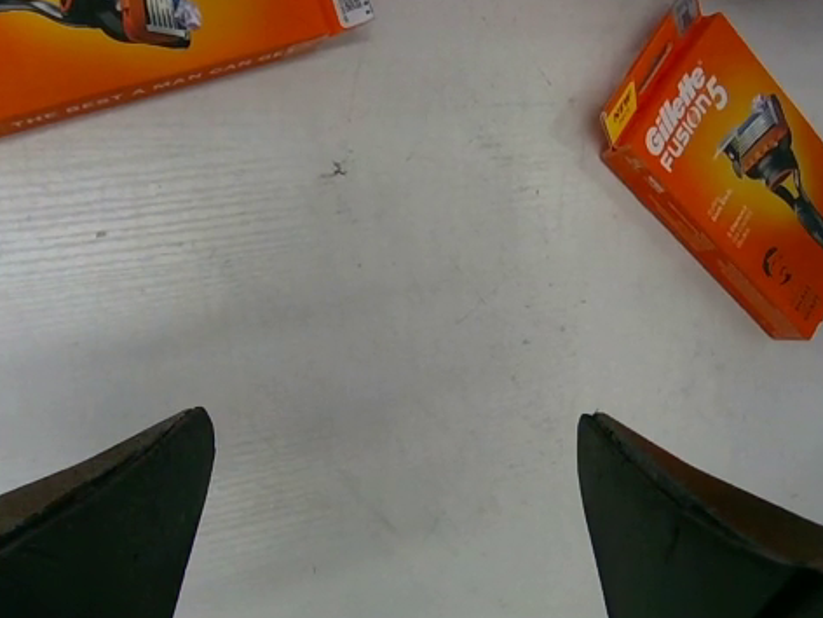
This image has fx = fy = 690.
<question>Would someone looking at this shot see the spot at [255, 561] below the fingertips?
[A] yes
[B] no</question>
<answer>A</answer>
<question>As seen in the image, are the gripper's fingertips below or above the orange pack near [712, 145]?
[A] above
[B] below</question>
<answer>B</answer>
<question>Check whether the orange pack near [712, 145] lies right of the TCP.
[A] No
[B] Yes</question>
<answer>B</answer>
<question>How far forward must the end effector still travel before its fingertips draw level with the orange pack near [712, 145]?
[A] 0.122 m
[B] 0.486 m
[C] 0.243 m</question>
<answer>C</answer>
